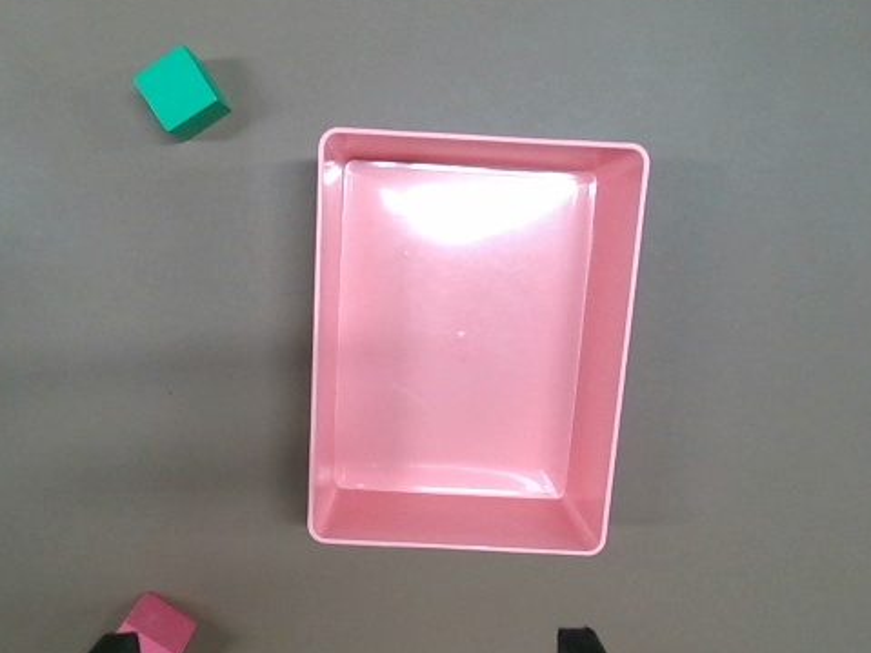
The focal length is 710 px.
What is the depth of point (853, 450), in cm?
65.3
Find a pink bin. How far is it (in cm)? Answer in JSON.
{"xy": [475, 342], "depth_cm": 63.5}
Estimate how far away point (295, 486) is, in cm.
66.8
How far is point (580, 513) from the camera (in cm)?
61.7
